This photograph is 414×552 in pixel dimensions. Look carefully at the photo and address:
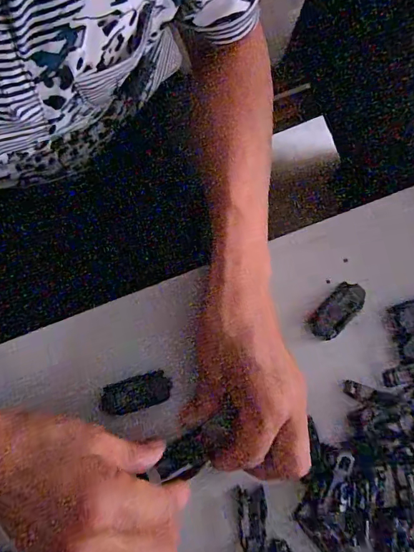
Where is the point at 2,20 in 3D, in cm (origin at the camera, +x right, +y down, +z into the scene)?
(-11.0, -13.8, 19.4)

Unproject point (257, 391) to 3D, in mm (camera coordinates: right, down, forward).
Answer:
(30, 68, 256)

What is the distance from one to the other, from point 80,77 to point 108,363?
0.674ft

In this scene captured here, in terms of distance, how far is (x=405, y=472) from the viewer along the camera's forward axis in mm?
310

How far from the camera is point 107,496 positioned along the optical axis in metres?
0.22

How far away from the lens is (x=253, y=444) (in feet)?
0.85

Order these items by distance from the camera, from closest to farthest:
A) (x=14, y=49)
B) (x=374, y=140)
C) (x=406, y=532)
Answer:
1. (x=14, y=49)
2. (x=406, y=532)
3. (x=374, y=140)

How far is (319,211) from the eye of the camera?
646 mm

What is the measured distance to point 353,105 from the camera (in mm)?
569

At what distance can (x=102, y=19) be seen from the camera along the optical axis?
0.21 m

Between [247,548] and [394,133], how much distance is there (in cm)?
50.2

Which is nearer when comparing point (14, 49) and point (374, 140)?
point (14, 49)

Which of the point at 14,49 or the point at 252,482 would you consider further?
the point at 252,482

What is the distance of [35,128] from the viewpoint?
0.26 m

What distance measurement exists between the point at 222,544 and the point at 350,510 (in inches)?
3.61

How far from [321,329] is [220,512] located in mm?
149

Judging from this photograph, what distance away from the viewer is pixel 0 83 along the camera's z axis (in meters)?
0.22

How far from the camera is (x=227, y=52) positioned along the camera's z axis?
0.937 ft

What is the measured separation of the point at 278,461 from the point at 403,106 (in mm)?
468

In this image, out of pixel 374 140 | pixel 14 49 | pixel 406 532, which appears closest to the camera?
pixel 14 49

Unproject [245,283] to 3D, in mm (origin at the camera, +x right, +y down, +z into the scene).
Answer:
(25, 3, 278)

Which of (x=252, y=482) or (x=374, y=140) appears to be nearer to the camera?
(x=252, y=482)

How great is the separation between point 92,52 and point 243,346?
8.04 inches
